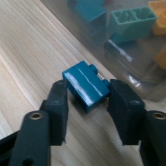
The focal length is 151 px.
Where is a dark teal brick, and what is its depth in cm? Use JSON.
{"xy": [84, 83], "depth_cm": 9.2}
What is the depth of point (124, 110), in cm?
7.3
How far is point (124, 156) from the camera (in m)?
0.10
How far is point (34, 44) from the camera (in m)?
0.14
